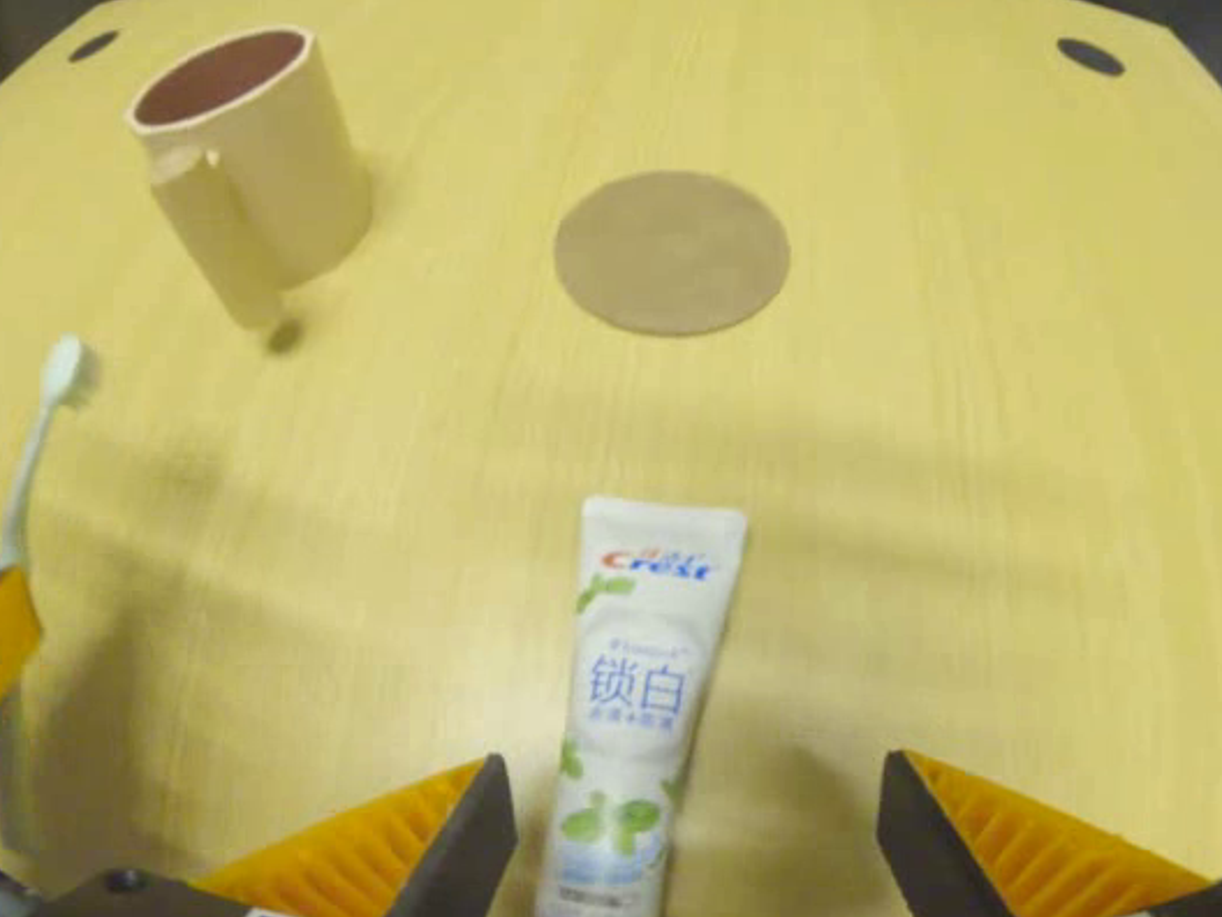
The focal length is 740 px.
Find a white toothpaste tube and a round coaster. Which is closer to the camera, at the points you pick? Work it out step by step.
White toothpaste tube: pixel (660, 547), depth ≈ 21.0 cm
Round coaster: pixel (670, 246), depth ≈ 28.8 cm
Comparison: 21.0 < 28.8
Closer: white toothpaste tube
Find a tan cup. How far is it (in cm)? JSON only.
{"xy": [258, 177], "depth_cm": 21.1}
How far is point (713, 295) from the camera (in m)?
0.28
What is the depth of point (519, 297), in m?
0.27
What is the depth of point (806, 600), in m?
0.22
